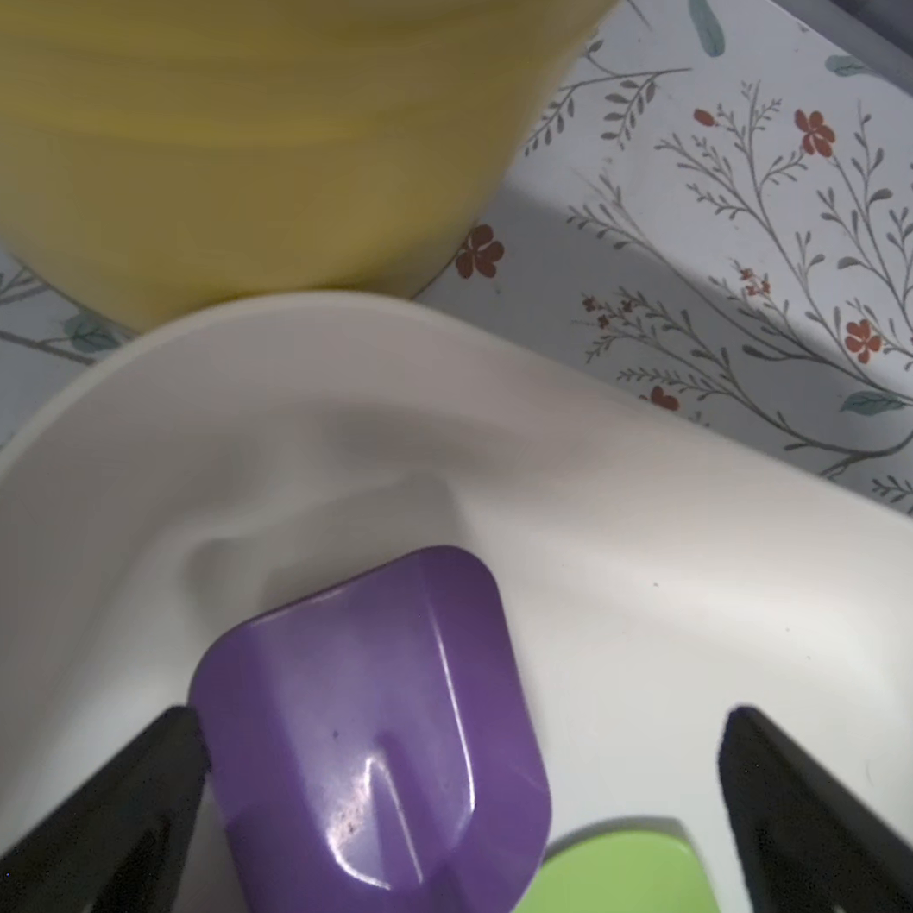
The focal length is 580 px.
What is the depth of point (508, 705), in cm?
14.7
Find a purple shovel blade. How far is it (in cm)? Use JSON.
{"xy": [382, 793], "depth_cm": 13.1}
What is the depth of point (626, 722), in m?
0.165
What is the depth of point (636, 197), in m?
0.196
